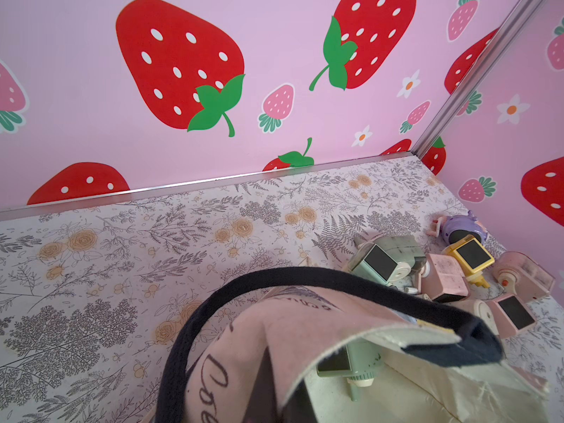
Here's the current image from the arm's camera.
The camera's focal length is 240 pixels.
pixel (128, 161)/pixel (236, 188) closer to camera = pixel (128, 161)
pixel (237, 15)/pixel (324, 203) closer to camera = pixel (237, 15)
pixel (406, 109) camera distance = 0.607 meters
estimated 3D distance, pixel (237, 15) to pixel (236, 188) = 0.275 meters
pixel (502, 106) camera depth = 0.583 meters
